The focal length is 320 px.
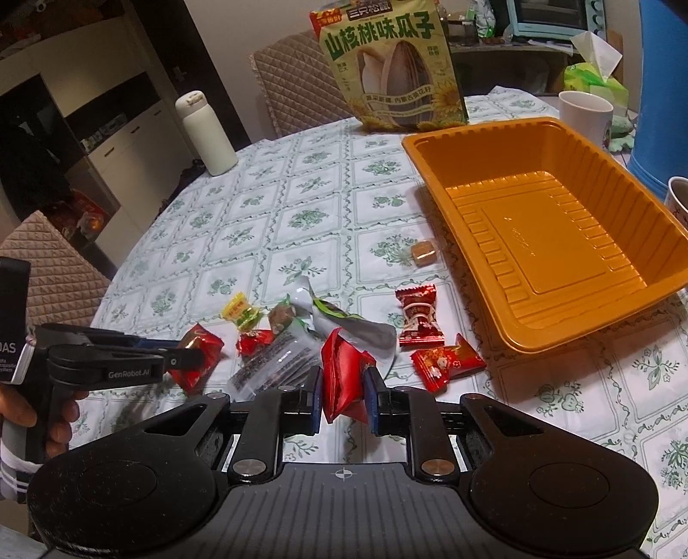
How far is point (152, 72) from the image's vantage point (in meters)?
2.038

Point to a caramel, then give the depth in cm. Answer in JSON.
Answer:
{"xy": [424, 252], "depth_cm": 28.7}

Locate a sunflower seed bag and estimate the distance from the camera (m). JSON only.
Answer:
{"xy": [391, 65], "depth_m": 0.376}

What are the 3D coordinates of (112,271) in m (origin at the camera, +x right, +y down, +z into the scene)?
(-1.554, -0.178, 1.759)

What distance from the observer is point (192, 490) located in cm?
4.6

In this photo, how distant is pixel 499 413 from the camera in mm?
77

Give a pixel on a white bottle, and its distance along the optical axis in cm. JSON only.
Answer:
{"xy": [207, 133], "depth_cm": 52.8}

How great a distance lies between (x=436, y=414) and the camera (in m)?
0.079

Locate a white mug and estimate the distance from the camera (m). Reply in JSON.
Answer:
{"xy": [585, 116], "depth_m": 0.269}

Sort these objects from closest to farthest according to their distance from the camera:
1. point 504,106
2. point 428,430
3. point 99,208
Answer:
1. point 428,430
2. point 504,106
3. point 99,208

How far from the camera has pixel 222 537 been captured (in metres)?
0.037

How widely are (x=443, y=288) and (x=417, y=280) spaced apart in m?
0.025

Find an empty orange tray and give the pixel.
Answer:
(434, 172)

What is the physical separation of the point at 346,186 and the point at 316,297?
204mm

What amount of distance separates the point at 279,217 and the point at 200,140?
0.307 metres

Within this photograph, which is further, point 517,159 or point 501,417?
point 517,159

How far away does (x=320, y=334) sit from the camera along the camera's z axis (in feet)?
0.851

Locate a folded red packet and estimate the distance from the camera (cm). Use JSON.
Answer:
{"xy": [344, 366], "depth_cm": 13.5}

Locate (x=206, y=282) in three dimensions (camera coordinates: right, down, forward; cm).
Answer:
(-16.7, -1.8, 37.0)

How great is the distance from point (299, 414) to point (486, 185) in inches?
13.66

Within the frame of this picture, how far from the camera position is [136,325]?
0.365 meters

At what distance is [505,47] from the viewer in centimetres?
69.5

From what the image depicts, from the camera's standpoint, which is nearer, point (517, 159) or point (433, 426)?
point (433, 426)
